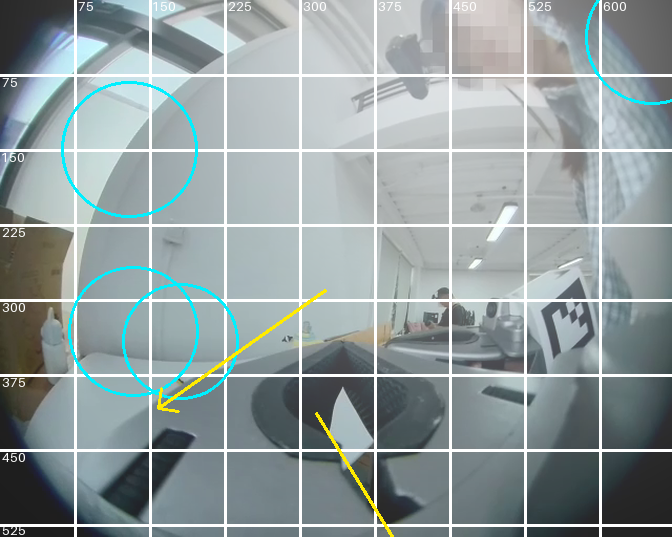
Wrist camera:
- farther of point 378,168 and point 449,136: Point 378,168
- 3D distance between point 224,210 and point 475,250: 4.7 m
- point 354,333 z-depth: 1.7 m
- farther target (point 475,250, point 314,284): Point 475,250
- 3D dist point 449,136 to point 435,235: 2.3 m
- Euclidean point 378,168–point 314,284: 1.6 m
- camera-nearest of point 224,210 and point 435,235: Point 224,210
